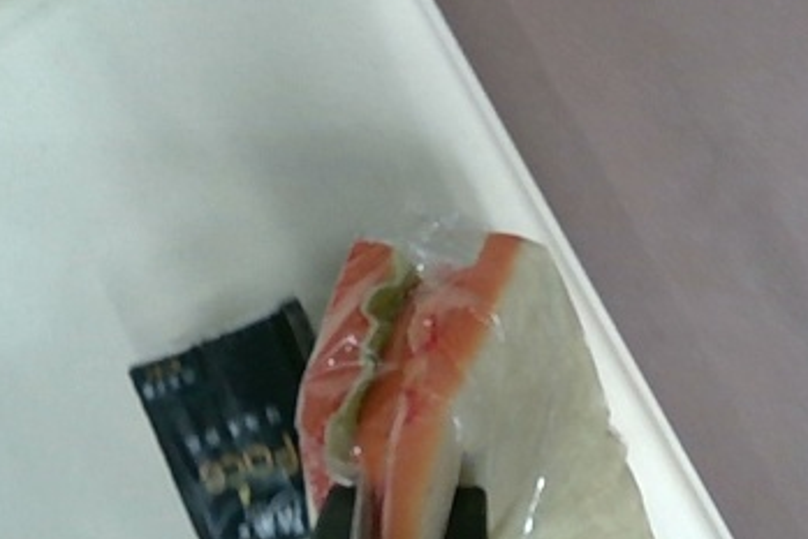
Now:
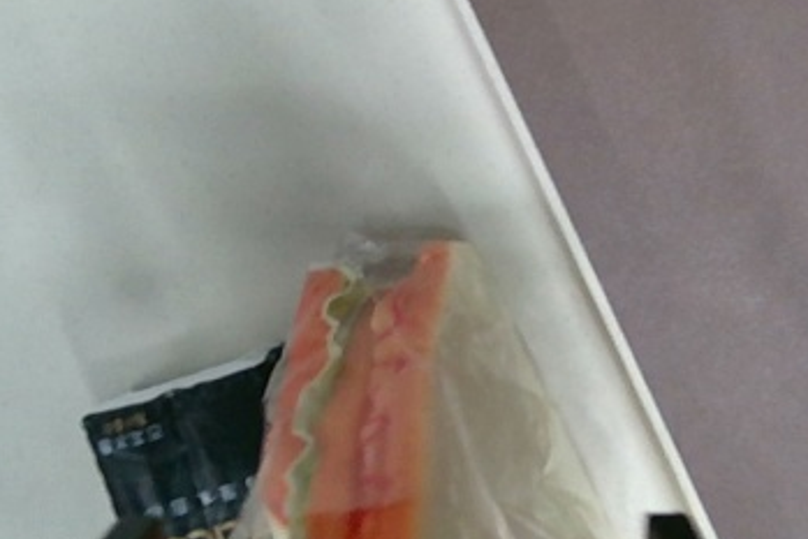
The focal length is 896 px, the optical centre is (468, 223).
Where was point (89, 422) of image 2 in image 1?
[134, 373]
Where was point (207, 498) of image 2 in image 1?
[235, 429]
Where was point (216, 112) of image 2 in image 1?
[225, 105]
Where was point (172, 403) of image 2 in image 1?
[202, 352]
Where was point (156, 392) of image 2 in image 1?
[188, 343]
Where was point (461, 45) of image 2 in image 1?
[429, 31]
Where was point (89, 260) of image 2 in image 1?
[128, 239]
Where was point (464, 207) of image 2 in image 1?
[440, 170]
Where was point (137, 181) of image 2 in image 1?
[164, 169]
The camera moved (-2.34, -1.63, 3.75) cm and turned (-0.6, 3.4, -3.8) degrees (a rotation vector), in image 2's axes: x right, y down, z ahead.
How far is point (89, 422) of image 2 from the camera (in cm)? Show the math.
Same point in image 1: (134, 373)
Lens distortion: small
With the camera's turn undone = (134, 373) rotated by (0.6, -3.4, 3.8) degrees = (63, 342)
Shift in y = 342 - 422 = -80 px
Pixels from centre = 342 - 223 = 119 px
Depth = (focal length * move down - pixels from centre * move ahead) / shift = (896 * (-1.63) - 119 * 3.75) / (-80) = (-1460.48 - 446.25) / (-80) = -1906.73 / (-80) = 23.8 cm
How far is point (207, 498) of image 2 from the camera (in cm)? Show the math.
Same point in image 1: (235, 429)
Lens distortion: small
With the camera's turn undone = (235, 429) rotated by (0.6, -3.4, 3.8) degrees = (165, 405)
Shift in y = 405 - 498 = -93 px
Pixels from centre = 405 - 223 = 182 px
Depth = (focal length * move down - pixels from centre * move ahead) / shift = (896 * (-1.63) - 182 * 3.75) / (-93) = (-1460.48 - 682.5) / (-93) = -2142.98 / (-93) = 23.0 cm
